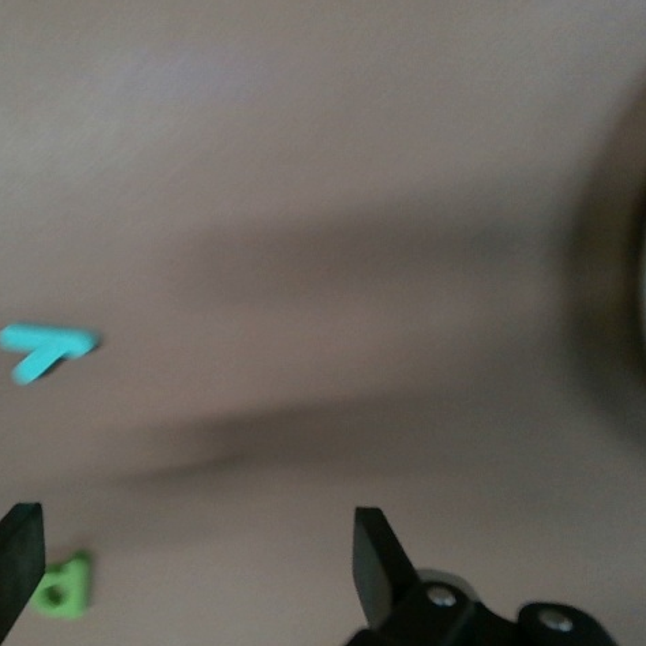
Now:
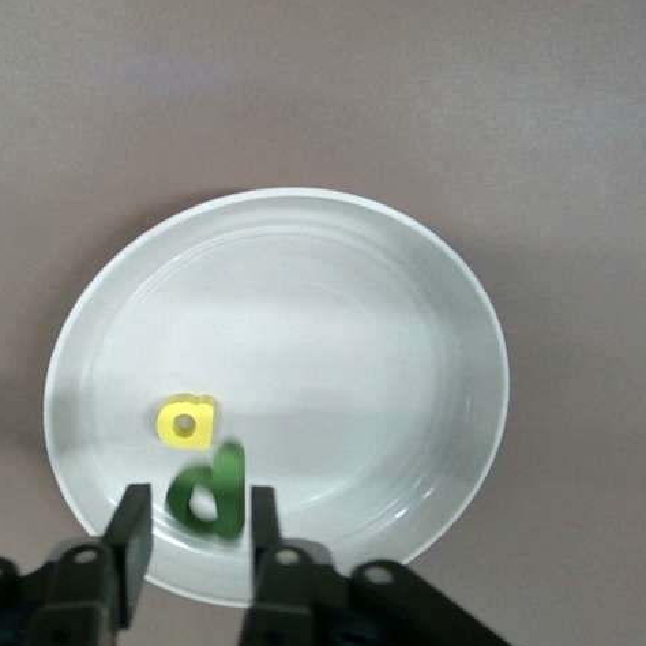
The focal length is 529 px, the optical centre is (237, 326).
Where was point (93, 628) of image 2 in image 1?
on the gripper
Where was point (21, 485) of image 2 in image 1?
[566, 423]
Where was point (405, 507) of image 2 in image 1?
out of view
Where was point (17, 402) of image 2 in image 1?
[556, 319]
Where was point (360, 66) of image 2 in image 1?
out of view
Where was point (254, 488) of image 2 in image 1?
on the gripper
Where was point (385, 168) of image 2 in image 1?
out of view
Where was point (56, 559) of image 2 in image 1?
on the gripper
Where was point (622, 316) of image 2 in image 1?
out of view
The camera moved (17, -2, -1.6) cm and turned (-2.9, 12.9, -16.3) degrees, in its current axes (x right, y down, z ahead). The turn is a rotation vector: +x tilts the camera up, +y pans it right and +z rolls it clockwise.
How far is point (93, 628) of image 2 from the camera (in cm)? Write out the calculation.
In image 1: it moves with the camera, so can't triangulate
Depth by eye ≈ 8.9 cm
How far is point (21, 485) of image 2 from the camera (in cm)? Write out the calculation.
In image 1: (566, 423)
Lens distortion: small
Without the rotation = (566, 423) rotated by (2.9, -12.9, 16.3) degrees = (387, 451)
Parallax in x = 387 - 21 = 366 px
Pixels from centre = 387 - 237 = 150 px
Depth = (focal length · move right - pixels from centre · move ahead) / parallax = (529 · 17 - 150 · (-1.6)) / 366 = (8993 - (-240)) / 366 = 9233 / 366 = 25.2 cm
